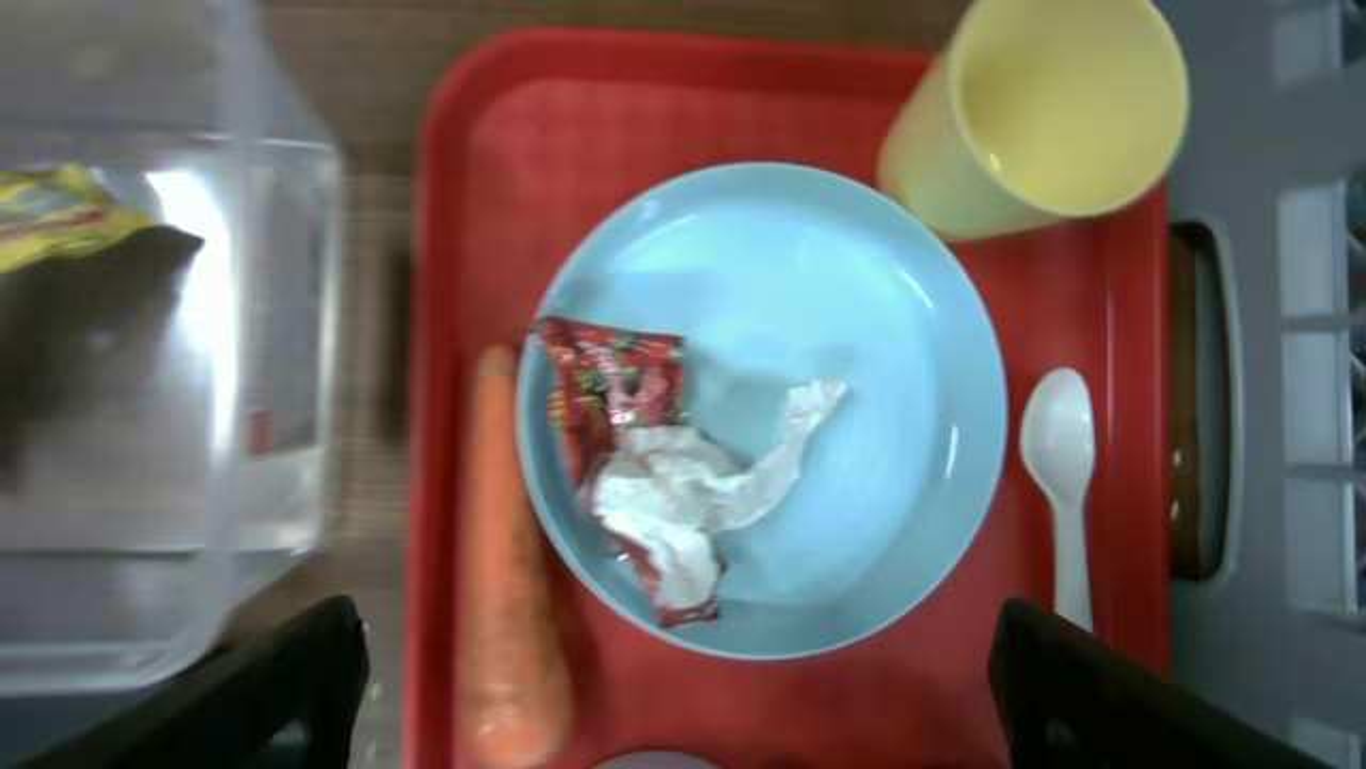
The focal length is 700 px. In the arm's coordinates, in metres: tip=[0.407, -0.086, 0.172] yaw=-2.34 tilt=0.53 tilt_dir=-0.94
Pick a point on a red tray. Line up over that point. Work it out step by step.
Red tray: pixel (581, 114)
Spot straight below the gripper: (641, 514)
Offset right in the image ≈ -0.024 m
Offset up in the image ≈ 0.152 m
Image right, in the arm's axes = (cos(yaw), sin(yaw)) = (cos(-2.34), sin(-2.34)) = (-0.696, -0.718)
Image up, in the arm's axes = (-sin(yaw), cos(yaw)) = (0.718, -0.696)
Move = offset right × image right + offset up × image up = -0.024 × (-0.696, -0.718) + 0.152 × (0.718, -0.696) = (0.126, -0.089) m
Goal = tip + move = (0.407, -0.086) + (0.126, -0.089) = (0.533, -0.175) m
Distance to move = √(0.126² + (-0.089)²) = 0.154 m
Lined up to begin with (within 0.02 m)? 0.154 ≥ 0.02, so no
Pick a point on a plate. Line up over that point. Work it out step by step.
Plate: pixel (760, 259)
Spot straight below the gripper: (641, 514)
Offset right in the image ≈ 0.048 m
Offset up in the image ≈ 0.095 m
Image right, in the arm's axes = (cos(yaw), sin(yaw)) = (cos(-2.34), sin(-2.34)) = (-0.696, -0.718)
Image up, in the arm's axes = (-sin(yaw), cos(yaw)) = (0.718, -0.696)
Move = offset right × image right + offset up × image up = 0.048 × (-0.696, -0.718) + 0.095 × (0.718, -0.696) = (0.035, -0.101) m
Goal = tip + move = (0.407, -0.086) + (0.035, -0.101) = (0.442, -0.187) m
Distance to move = √(0.035² + (-0.101)²) = 0.107 m
Lined up to begin with (within 0.02 m)? 0.107 ≥ 0.02, so no
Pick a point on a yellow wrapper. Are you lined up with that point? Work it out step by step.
Yellow wrapper: pixel (65, 221)
Spot straight below the gripper: (641, 514)
Offset right in the image ≈ -0.196 m
Offset up in the image ≈ 0.097 m
Image right, in the arm's axes = (cos(yaw), sin(yaw)) = (cos(-2.34), sin(-2.34)) = (-0.696, -0.718)
Image up, in the arm's axes = (-sin(yaw), cos(yaw)) = (0.718, -0.696)
Move = offset right × image right + offset up × image up = -0.196 × (-0.696, -0.718) + 0.097 × (0.718, -0.696) = (0.206, 0.073) m
Goal = tip + move = (0.407, -0.086) + (0.206, 0.073) = (0.613, -0.013) m
Distance to move = √(0.206² + 0.073²) = 0.219 m
Lined up (within 0.02 m)? 0.219 ≥ 0.02, so no
